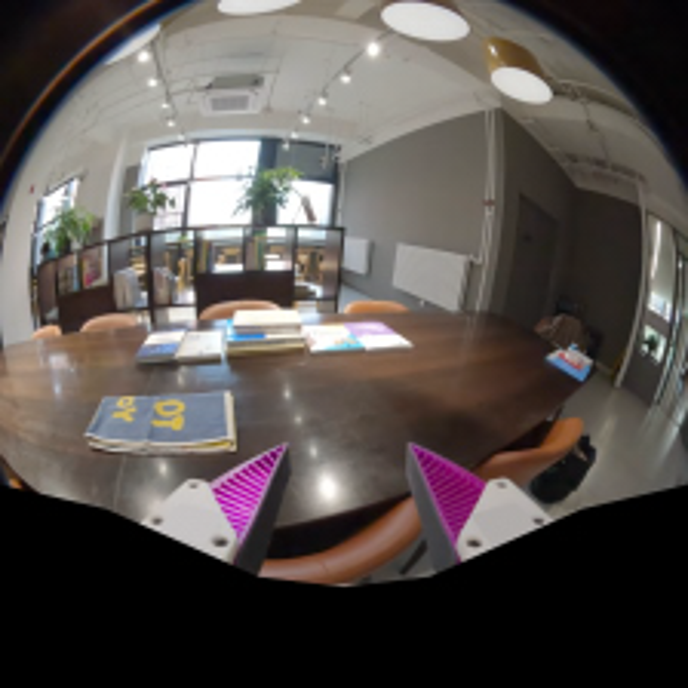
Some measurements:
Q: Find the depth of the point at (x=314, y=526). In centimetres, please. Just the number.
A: 34
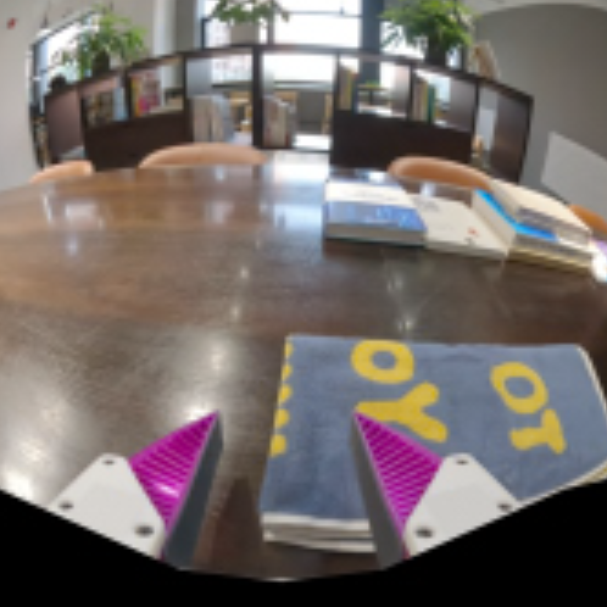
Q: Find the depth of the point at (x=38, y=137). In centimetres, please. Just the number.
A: 203
